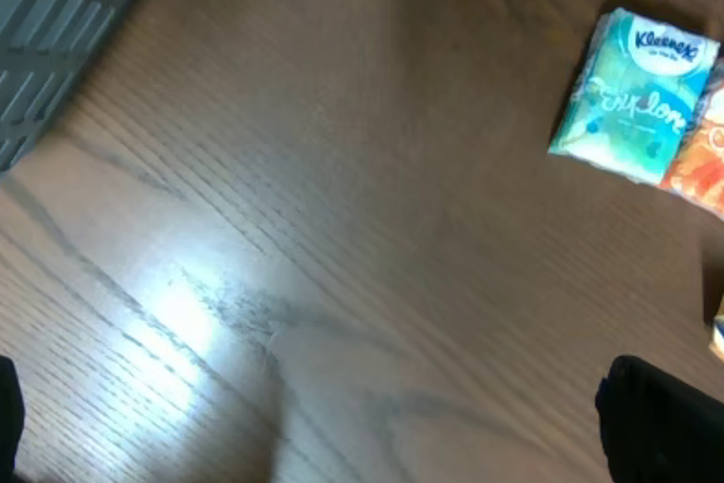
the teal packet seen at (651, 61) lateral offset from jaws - right: 16.4 centimetres
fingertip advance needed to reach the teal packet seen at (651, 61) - 20.7 centimetres
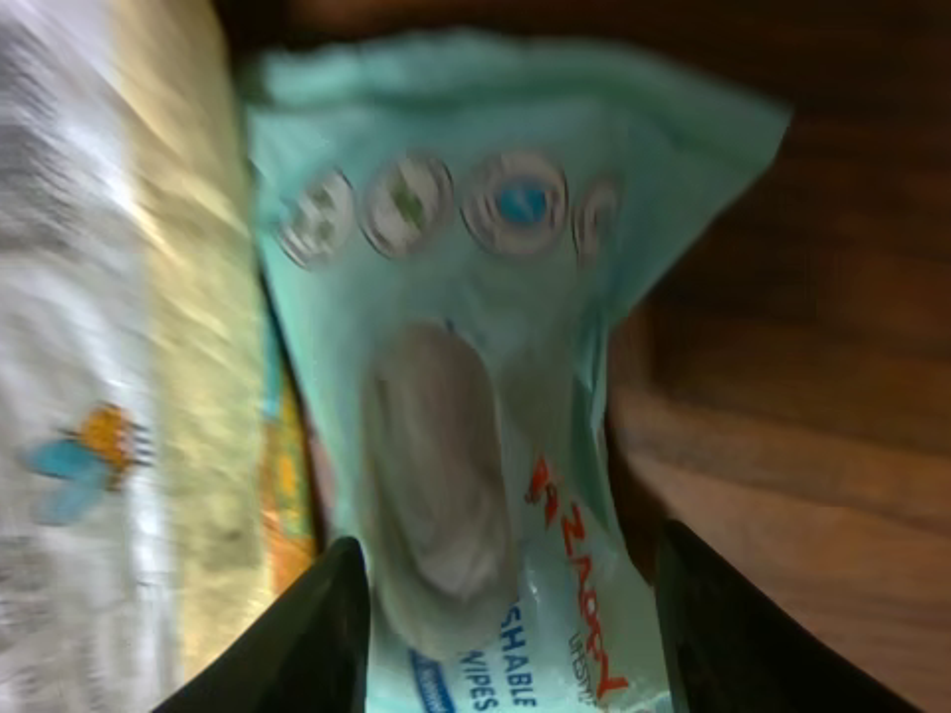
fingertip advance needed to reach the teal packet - 1.6 centimetres
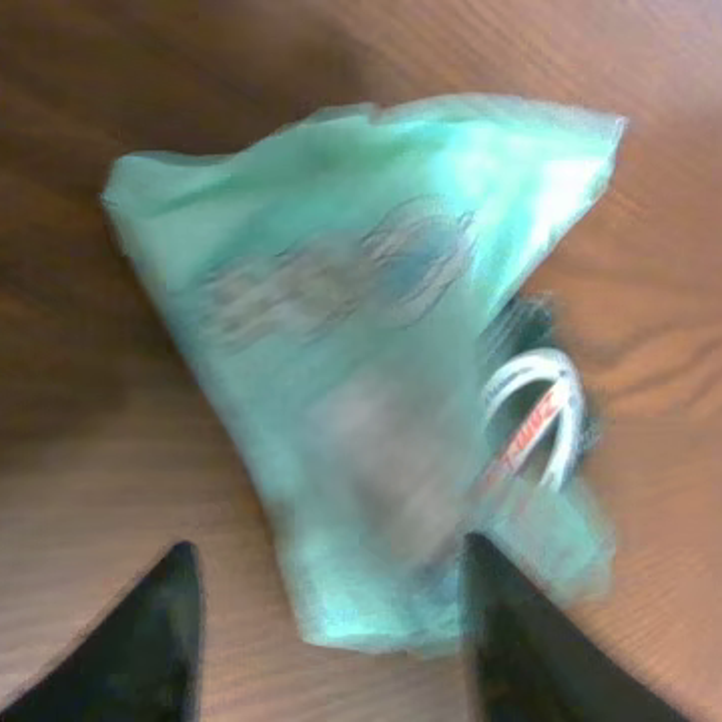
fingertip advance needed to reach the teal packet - 5.2 centimetres
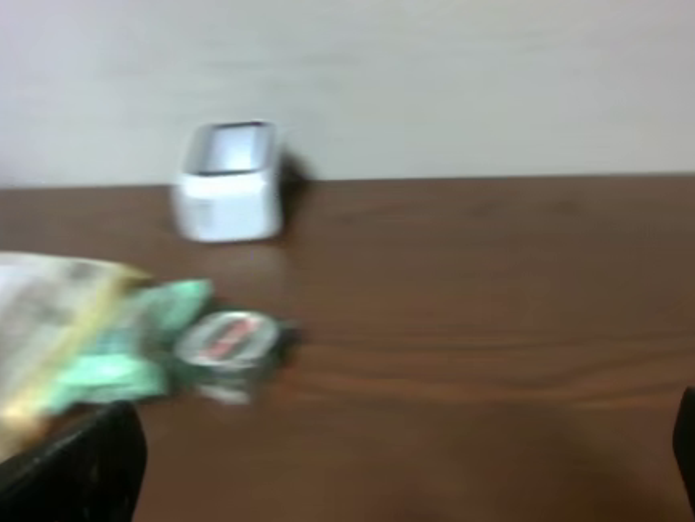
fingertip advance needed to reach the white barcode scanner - 38.7 centimetres
